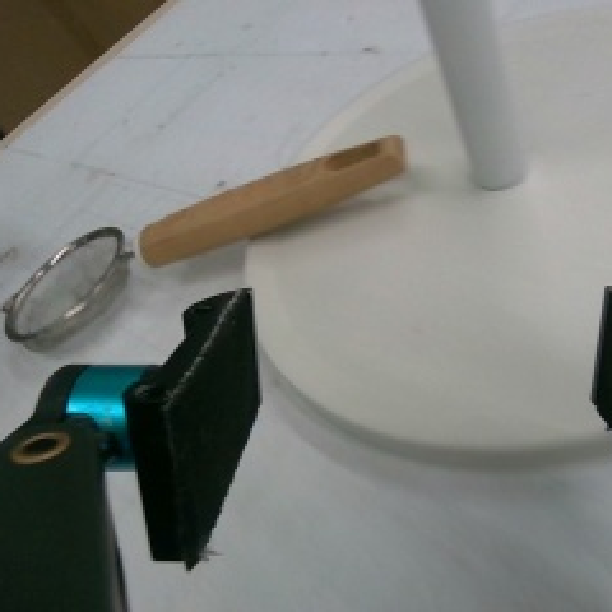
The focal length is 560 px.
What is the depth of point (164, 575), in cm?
16.3
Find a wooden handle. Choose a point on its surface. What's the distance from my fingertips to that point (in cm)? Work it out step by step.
Where the fingertips would meet: pixel (412, 348), depth ~ 11.2 cm
Wooden handle: pixel (297, 192), depth ~ 20.5 cm
Forward = object depth - fingertip depth = 20.5 - 11.2 = 9.3 cm
Right of the fingertips ~ -3.5 cm
Down from the fingertips ~ -5.1 cm
Total distance = sqrt(forward**2 + right**2 + down**2) = sqrt(9.3**2 + (-3.5)**2 + (-5.1)**2) = 11.2 cm
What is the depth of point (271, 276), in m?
0.207
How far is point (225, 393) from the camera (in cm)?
8.4
